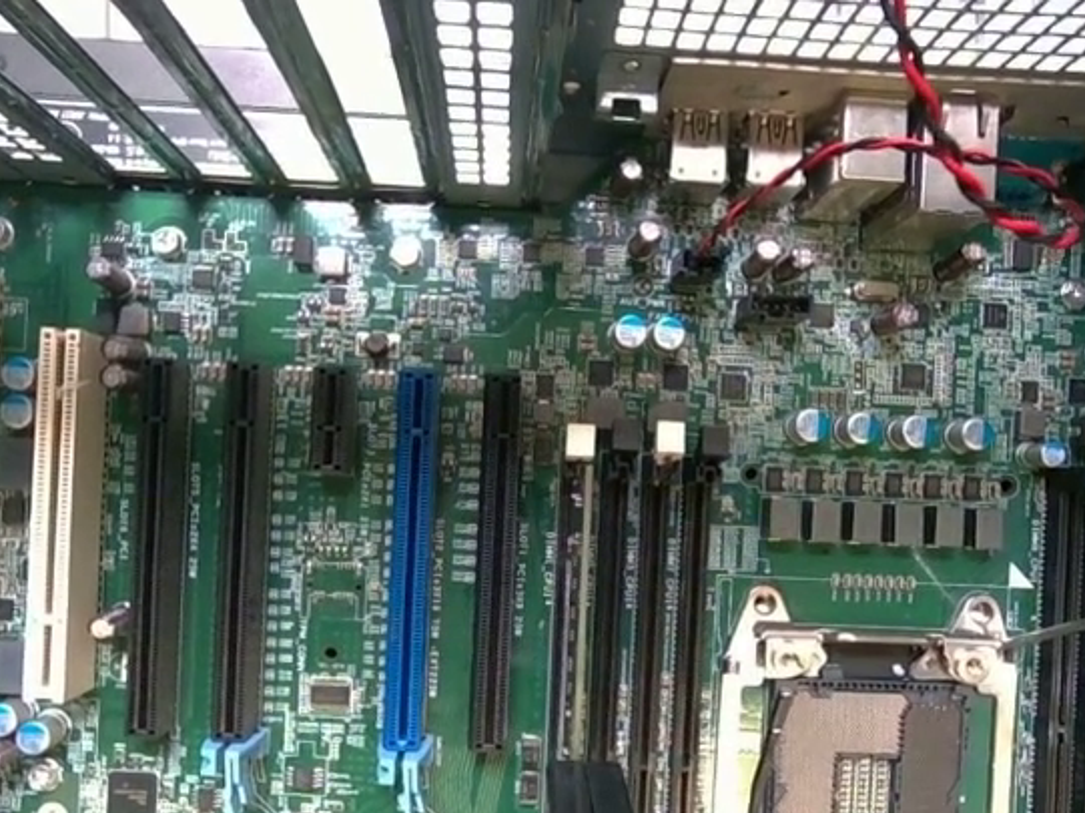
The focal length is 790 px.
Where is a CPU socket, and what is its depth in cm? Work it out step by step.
Pixel: (865, 755)
Opposite edges: (716, 738), (1013, 756)
Apparent size = sqrt((1013 - 716)**2 + (756 - 738)**2) = 298 px
Real size ~ 7.7 cm
Distance = focal length * real size / apparent size = 790 * 7.7 / 298 = 20.4 cm
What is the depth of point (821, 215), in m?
0.195
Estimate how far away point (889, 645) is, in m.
0.199
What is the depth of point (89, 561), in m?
0.187
